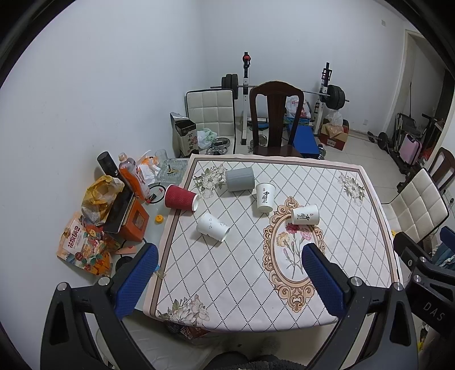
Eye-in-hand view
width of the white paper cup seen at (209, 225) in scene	5.7 cm.
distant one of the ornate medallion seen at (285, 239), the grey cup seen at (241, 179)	The grey cup.
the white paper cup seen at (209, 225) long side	9.7 cm.
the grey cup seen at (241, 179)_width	10.3 cm.
